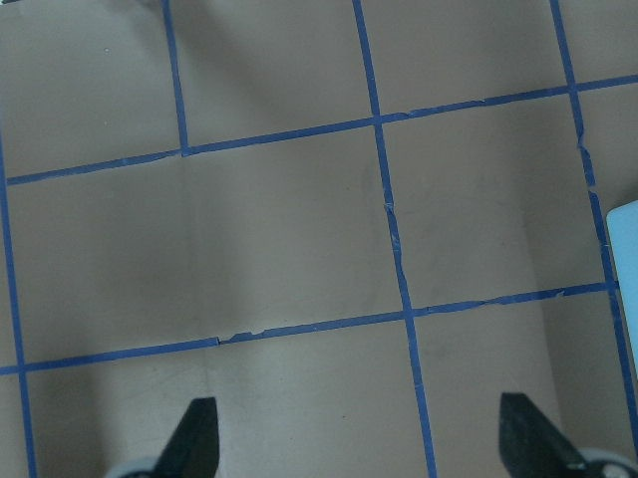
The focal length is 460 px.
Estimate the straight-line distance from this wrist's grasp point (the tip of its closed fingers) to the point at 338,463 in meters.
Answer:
0.441

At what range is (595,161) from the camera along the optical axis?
0.548 m

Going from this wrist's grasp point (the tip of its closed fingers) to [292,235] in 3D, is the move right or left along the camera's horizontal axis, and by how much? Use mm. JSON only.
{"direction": "left", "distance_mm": 47}

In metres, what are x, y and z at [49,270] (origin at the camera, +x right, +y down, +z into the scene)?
(-0.344, 0.040, 0.586)

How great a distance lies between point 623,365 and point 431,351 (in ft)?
0.723

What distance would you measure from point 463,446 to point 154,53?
0.614m

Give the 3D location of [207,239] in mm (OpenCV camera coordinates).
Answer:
(-140, 0, 574)

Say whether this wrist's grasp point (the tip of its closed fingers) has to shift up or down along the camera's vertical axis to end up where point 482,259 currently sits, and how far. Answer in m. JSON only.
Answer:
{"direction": "up", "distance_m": 0.034}

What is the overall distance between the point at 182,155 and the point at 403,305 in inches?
12.95

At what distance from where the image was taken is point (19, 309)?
58.6 cm

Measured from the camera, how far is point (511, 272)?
0.548 meters

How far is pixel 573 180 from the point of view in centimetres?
54.9

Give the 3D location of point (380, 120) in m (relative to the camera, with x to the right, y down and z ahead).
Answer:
(0.073, -0.145, 0.568)

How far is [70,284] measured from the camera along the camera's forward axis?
0.583 m

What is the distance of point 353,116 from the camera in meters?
0.571

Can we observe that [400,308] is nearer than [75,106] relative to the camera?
Yes

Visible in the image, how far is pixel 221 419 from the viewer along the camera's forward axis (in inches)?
22.08

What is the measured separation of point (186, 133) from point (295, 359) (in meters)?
0.312

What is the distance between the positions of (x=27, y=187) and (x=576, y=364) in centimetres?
70.9

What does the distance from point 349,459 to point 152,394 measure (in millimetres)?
251

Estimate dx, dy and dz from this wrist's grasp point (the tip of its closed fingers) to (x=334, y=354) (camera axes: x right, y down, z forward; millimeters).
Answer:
(4, 80, 396)

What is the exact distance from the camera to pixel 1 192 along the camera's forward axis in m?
0.596

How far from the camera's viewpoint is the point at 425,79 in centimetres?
56.8
